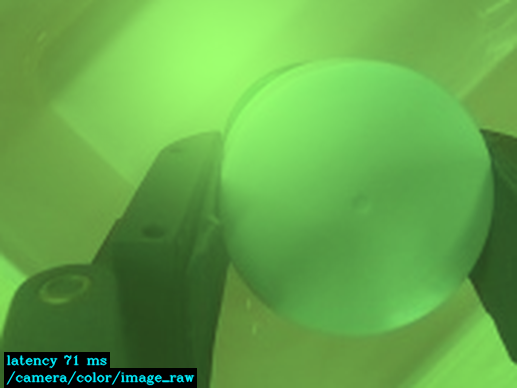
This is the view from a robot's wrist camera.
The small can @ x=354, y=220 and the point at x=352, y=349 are 4.4 inches apart.
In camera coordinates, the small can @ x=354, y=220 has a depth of 3.5 inches.
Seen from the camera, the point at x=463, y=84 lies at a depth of 10.9 inches.
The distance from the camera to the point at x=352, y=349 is 7.5 inches.
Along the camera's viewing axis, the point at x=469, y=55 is 10.8 inches out.
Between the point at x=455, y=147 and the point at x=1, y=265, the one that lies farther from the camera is the point at x=1, y=265.
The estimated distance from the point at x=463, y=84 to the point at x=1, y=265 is 8.2 inches.
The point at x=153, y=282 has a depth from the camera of 3.0 inches.
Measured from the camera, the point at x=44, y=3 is 9.8 inches away.
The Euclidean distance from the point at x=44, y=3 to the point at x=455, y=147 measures 8.2 inches.
